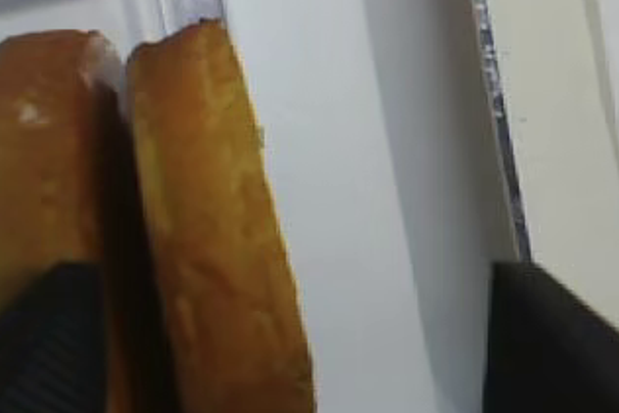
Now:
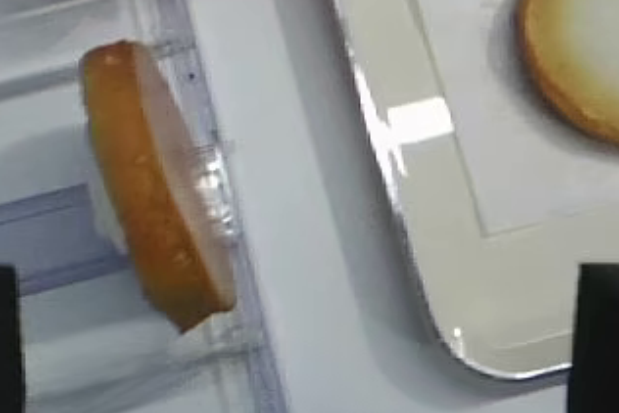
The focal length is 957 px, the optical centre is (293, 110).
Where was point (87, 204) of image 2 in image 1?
hidden
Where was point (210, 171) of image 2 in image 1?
hidden
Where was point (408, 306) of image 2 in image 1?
hidden
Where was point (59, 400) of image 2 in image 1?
out of view
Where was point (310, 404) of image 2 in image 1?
out of view
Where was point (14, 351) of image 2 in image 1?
on the gripper
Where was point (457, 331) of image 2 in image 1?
out of view
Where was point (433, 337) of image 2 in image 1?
out of view
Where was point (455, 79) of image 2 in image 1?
out of view
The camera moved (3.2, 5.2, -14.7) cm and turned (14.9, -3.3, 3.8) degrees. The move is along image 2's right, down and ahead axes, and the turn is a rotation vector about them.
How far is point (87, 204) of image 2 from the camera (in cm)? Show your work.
Same point in image 1: hidden, so can't triangulate
Depth ≈ 36.3 cm
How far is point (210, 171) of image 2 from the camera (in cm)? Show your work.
Same point in image 1: hidden, so can't triangulate
Depth ≈ 35.8 cm
